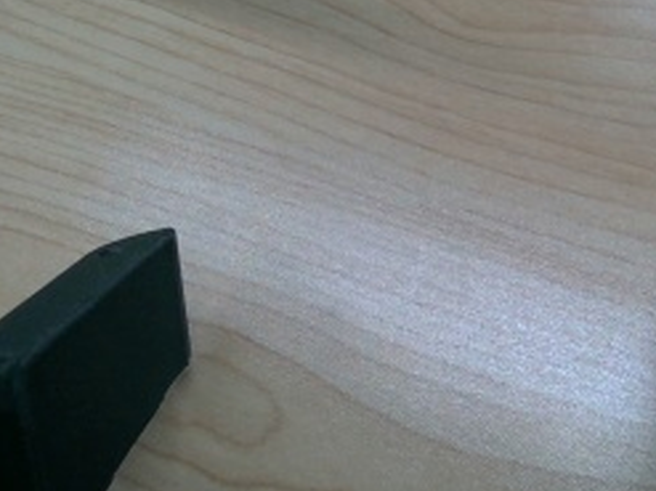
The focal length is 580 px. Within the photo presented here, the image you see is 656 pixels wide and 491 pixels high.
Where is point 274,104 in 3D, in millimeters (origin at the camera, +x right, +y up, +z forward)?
(-11, 31, 130)

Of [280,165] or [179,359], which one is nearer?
[179,359]

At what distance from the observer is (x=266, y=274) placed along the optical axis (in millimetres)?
113

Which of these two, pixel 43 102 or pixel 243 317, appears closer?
pixel 243 317

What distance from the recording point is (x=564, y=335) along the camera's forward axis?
0.325ft

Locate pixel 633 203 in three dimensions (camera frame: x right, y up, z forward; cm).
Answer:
(6.1, 0.8, 10.7)

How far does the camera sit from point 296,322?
108 mm

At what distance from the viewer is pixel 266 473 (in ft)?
0.32

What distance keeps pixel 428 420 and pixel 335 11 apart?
98mm

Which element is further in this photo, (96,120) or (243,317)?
(96,120)

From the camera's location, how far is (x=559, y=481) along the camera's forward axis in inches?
3.53

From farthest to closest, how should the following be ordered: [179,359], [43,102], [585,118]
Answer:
[43,102], [585,118], [179,359]

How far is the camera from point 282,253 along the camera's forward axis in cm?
11.5

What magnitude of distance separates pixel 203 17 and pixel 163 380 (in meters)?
0.10

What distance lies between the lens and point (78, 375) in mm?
65

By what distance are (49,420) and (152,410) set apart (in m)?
0.02

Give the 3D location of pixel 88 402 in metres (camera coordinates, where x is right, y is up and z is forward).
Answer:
(-0.026, -0.017, 0.067)

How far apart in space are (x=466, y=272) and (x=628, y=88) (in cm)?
5.7

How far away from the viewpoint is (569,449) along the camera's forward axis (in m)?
0.09

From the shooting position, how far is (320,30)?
0.14 m

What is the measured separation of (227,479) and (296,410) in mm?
15

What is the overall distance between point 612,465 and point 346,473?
43mm

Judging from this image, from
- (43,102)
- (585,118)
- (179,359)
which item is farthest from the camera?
(43,102)
